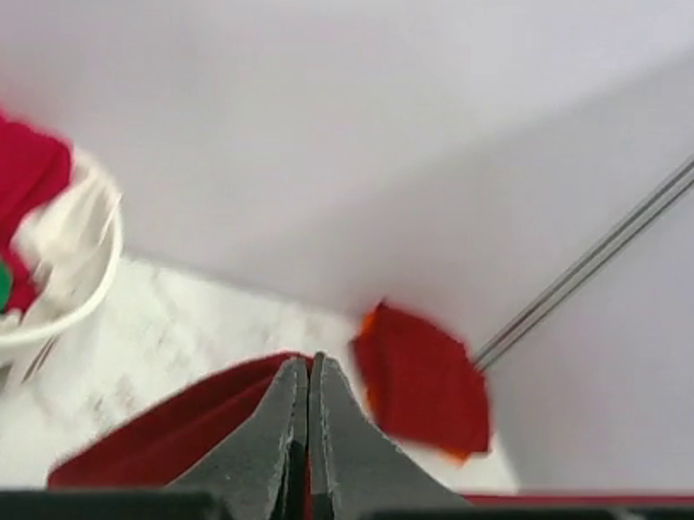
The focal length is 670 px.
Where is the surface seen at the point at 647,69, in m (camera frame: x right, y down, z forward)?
(0.405, -0.258, 0.930)

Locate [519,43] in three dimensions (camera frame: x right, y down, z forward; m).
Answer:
(0.215, -0.270, 0.856)

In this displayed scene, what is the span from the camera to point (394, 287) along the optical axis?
1126 mm

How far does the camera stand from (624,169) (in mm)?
1050

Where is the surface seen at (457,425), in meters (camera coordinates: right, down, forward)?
(0.170, 0.256, 1.029)

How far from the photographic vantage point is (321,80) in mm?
828

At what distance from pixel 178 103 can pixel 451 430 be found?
61.7cm

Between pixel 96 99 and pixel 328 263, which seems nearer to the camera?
pixel 96 99

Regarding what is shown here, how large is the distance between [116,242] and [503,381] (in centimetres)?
81.6

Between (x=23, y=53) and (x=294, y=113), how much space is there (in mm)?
318

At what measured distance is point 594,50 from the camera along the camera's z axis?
0.888 meters

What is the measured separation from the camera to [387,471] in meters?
0.084

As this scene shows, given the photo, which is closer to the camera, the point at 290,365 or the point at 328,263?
the point at 290,365

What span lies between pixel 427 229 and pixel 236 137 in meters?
0.345

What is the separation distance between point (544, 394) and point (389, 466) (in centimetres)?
116.2

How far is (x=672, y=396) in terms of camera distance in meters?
0.993

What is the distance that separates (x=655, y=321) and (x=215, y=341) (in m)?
0.675

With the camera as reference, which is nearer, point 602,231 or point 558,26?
point 558,26

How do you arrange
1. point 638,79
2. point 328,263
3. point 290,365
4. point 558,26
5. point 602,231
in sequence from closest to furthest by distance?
point 290,365
point 558,26
point 638,79
point 328,263
point 602,231

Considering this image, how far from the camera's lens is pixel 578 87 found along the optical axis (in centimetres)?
92.4

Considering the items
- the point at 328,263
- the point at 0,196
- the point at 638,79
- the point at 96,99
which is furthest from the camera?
the point at 328,263

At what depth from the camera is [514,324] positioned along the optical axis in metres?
1.261

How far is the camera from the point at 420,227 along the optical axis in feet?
3.415
